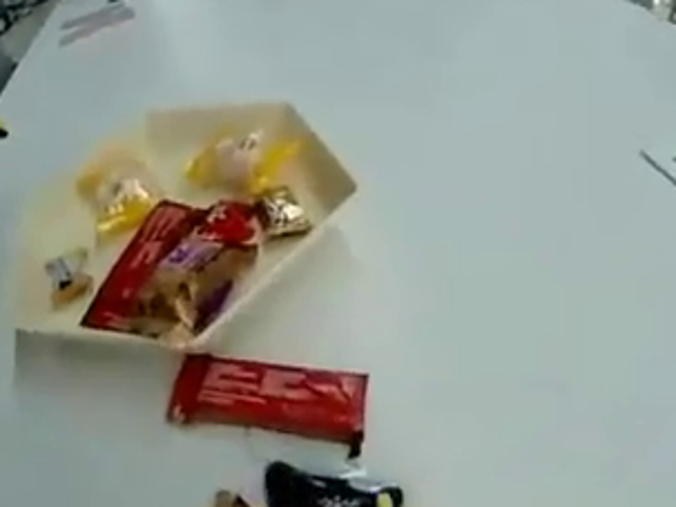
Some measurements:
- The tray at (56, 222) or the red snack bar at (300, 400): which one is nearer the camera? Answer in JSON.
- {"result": "red snack bar"}
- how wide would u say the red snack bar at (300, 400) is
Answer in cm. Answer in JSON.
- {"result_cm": 2.6}
